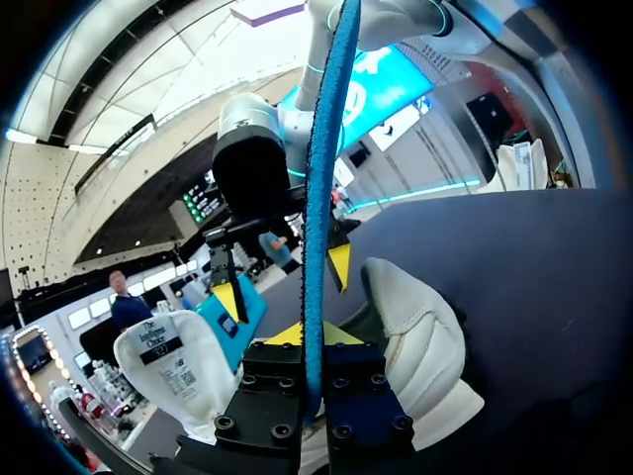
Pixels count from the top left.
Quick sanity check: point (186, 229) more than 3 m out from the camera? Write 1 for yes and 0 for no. 1
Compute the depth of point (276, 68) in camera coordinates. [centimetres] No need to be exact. 421 cm
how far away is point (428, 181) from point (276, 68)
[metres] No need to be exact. 4.90 m
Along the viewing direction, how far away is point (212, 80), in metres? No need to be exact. 3.75 m
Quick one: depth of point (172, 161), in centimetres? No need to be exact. 460 cm
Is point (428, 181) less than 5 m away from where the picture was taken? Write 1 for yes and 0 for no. 1
